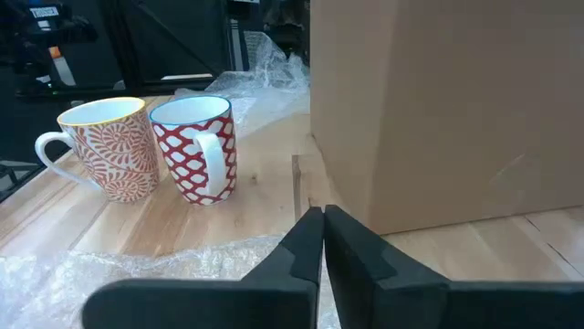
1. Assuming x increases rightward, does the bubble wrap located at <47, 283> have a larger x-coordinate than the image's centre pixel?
no
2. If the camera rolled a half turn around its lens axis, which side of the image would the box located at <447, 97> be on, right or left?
left
